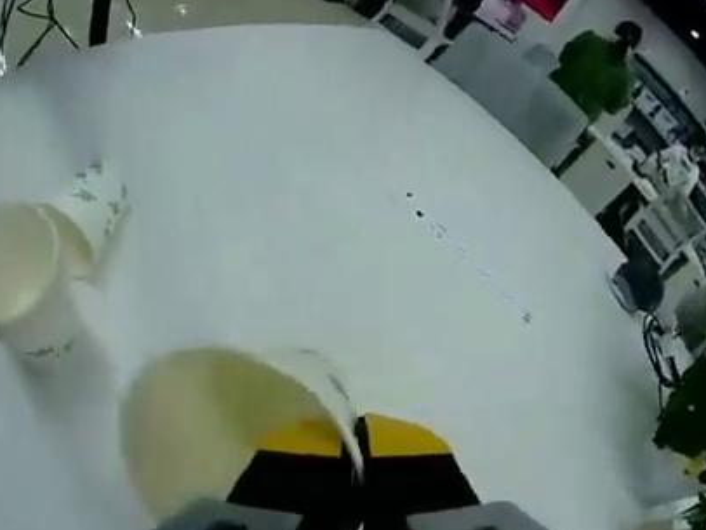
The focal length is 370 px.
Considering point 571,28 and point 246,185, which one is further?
point 571,28

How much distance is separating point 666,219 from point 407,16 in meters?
2.22

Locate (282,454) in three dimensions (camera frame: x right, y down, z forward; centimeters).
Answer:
(-1.8, 5.0, 8.5)

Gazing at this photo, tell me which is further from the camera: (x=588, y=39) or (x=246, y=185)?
(x=588, y=39)

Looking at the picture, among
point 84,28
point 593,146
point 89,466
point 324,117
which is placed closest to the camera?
point 89,466

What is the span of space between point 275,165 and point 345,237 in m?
0.12

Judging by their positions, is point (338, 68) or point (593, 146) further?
point (593, 146)

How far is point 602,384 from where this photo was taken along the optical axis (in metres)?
0.45

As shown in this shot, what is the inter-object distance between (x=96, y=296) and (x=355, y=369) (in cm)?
22.2

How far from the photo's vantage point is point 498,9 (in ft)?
6.65

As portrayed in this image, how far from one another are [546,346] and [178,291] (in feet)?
1.46

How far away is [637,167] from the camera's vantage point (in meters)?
2.17

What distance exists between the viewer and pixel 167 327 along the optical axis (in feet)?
0.82

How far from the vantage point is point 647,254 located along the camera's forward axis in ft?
6.74

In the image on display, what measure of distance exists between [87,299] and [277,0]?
3456mm

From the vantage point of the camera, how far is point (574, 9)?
2.95 m

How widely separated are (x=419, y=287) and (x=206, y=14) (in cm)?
263.6

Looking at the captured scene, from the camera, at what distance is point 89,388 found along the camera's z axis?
19.7 cm

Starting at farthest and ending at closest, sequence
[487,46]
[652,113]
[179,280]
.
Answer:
[652,113] → [487,46] → [179,280]

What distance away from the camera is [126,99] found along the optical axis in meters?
0.35

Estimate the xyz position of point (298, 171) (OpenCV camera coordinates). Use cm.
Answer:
(-6.4, -10.8, 41.1)

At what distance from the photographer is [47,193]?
0.25 m

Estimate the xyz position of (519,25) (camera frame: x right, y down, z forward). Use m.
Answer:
(1.244, -1.756, 2.076)
